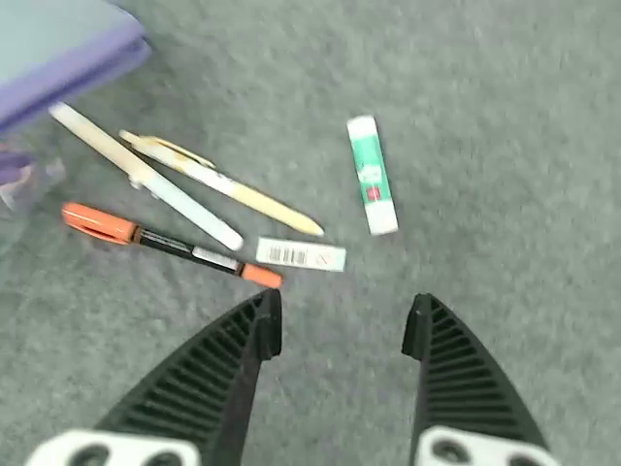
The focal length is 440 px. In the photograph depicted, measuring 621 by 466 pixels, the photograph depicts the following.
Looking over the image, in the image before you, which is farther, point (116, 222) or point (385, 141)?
point (385, 141)

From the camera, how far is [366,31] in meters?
0.326

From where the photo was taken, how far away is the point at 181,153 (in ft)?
0.960

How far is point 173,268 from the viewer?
11.32 inches

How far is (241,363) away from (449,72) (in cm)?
30.7

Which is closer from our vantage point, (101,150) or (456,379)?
(456,379)

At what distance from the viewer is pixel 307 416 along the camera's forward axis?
30.2 cm

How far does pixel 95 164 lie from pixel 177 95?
0.227ft

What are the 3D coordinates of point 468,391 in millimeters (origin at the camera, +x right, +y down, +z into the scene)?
(30, 32, 90)

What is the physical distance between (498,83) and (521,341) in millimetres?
203

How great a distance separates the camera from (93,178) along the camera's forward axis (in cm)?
28.0

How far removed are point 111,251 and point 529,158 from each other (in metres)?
0.316

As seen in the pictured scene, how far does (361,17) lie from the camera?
0.326 metres

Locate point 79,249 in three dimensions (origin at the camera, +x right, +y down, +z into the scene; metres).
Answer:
(-0.151, 0.010, 0.276)

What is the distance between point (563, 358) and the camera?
0.348m

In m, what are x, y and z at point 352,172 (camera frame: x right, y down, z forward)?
(0.024, -0.045, 0.318)

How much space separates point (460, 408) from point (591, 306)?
332mm

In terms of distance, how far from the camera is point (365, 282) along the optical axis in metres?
0.316

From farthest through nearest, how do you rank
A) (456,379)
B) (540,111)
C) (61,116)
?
(540,111) > (61,116) > (456,379)

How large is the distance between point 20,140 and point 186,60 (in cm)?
11.5

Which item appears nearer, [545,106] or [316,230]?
[316,230]

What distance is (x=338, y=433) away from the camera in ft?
1.006

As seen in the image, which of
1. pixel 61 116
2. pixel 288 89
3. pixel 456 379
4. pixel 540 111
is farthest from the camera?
pixel 540 111
